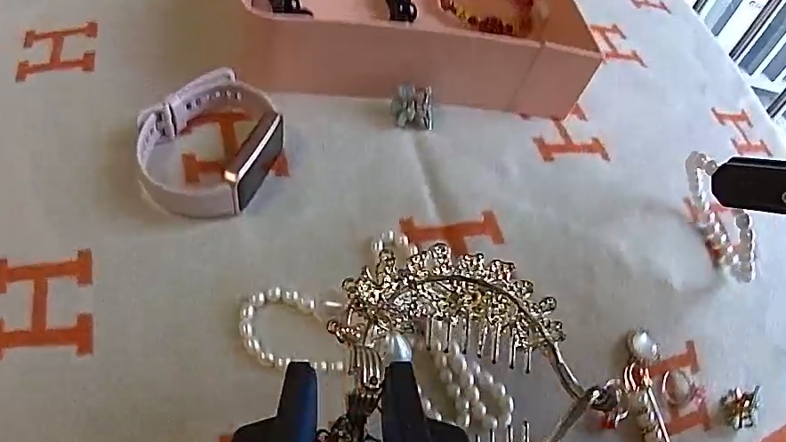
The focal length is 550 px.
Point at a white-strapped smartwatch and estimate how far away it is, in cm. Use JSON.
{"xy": [162, 122], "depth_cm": 23.0}
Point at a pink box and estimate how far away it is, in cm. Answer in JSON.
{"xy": [344, 50], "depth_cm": 23.8}
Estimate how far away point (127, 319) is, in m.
0.196
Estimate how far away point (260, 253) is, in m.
0.217
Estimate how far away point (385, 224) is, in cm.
23.1
